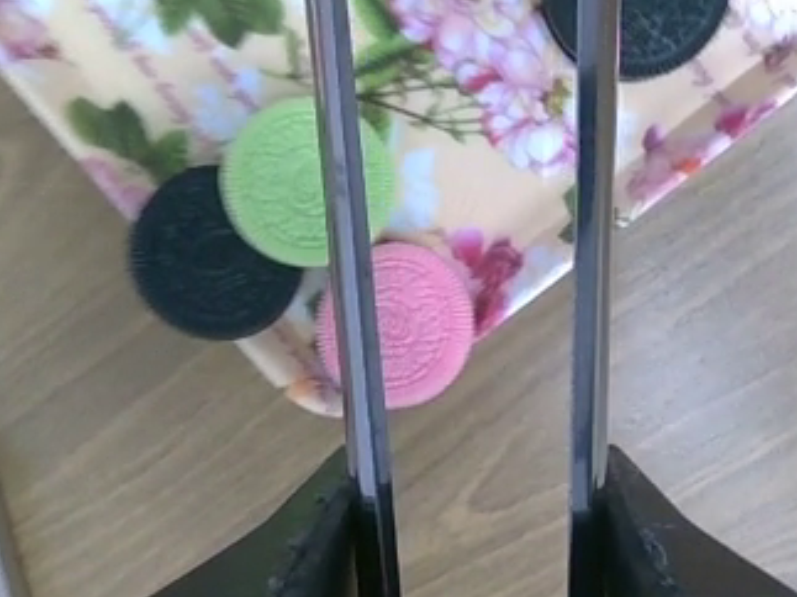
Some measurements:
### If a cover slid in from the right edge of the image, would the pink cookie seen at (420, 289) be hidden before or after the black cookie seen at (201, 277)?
before

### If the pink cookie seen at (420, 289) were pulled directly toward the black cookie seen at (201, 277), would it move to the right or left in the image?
left

